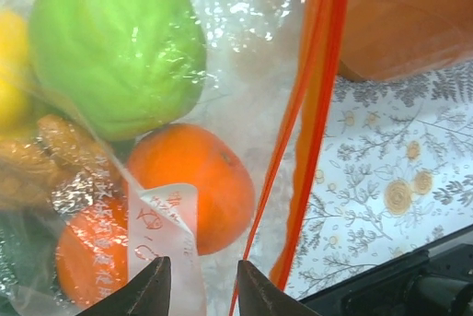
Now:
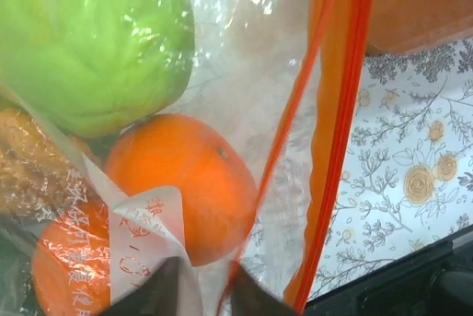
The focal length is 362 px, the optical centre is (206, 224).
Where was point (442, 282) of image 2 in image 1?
[419, 286]
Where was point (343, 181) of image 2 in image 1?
[330, 191]
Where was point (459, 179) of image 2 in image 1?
[434, 193]
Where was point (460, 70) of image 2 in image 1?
[434, 97]
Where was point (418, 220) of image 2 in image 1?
[397, 230]
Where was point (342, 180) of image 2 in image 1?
[330, 190]
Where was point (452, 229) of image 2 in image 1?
[428, 239]
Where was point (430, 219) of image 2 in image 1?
[408, 229]
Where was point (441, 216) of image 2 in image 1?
[418, 227]
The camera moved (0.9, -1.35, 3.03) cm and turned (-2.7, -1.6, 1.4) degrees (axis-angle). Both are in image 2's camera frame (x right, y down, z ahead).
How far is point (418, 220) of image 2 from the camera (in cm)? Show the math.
In image 1: (397, 230)
Lens distortion: small
With the camera's turn undone = (397, 230) rotated by (2.7, 1.6, -1.4) degrees = (410, 208)
Disparity in y = 208 − 220 = -12 px
Pixels from centre = 208 − 224 = -16 px
Depth = (focal length × move down − pixels from centre × move ahead) ÷ disparity = (362 × (-1.35) − (-16) × 3.03) ÷ (-12) = (-488.7 − (-48.48)) ÷ (-12) = -440.22 ÷ (-12) = 36.7 cm
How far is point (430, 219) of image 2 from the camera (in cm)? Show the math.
In image 1: (408, 229)
Lens distortion: small
With the camera's turn undone = (408, 229) rotated by (2.7, 1.6, -1.4) degrees = (421, 207)
Disparity in y = 207 − 219 = -12 px
Pixels from centre = 207 − 224 = -17 px
Depth = (focal length × move down − pixels from centre × move ahead) ÷ disparity = (362 × (-1.35) − (-17) × 3.03) ÷ (-12) = (-488.7 − (-51.51)) ÷ (-12) = -437.19 ÷ (-12) = 36.4 cm
